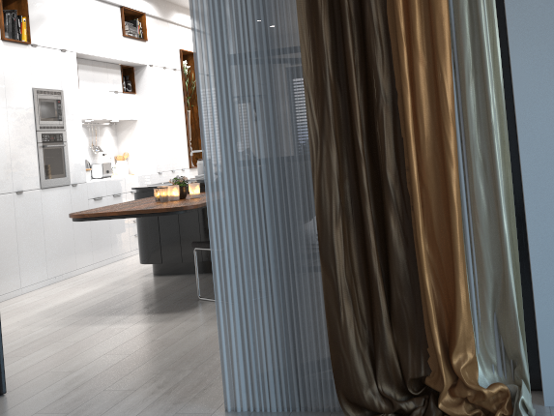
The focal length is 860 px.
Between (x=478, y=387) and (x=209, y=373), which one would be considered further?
(x=209, y=373)

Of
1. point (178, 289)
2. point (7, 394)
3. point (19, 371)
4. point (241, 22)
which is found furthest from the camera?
point (178, 289)

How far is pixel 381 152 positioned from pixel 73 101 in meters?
6.25

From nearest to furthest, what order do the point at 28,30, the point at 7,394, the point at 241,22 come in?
the point at 241,22 < the point at 7,394 < the point at 28,30

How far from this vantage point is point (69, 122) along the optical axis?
357 inches

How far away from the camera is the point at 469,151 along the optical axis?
3.55 metres

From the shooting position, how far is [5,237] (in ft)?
25.6

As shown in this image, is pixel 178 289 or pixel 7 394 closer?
pixel 7 394

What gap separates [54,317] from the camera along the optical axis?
6.70 metres

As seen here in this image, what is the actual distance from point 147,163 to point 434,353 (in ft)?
26.8

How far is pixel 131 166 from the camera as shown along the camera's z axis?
37.4 ft

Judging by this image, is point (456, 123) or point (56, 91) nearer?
point (456, 123)

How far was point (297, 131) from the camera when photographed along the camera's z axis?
3761mm

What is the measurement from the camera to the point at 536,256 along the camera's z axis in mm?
3609

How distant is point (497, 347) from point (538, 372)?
0.36m

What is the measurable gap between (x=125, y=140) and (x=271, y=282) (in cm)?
787

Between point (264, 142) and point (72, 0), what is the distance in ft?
20.4

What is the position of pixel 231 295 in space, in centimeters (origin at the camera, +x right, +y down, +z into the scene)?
(-21, 39, 391)

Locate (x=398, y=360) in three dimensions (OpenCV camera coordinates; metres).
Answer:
(0.50, 0.62, 3.64)

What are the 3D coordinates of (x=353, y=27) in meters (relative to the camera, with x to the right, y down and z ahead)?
(0.33, -0.77, 3.62)

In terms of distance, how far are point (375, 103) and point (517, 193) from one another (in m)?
0.77

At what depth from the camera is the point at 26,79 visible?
27.2 ft

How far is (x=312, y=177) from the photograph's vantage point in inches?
141
